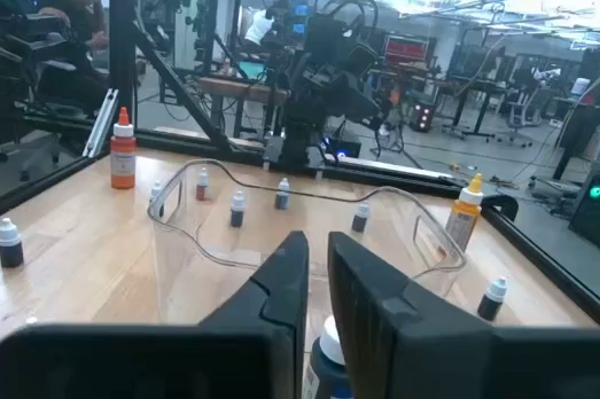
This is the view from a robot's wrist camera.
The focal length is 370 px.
### What is the Euclidean distance from the gripper fingertips to the white cap seen at [329, 345]?
Options: 123 millimeters | 59 millimeters
123 millimeters

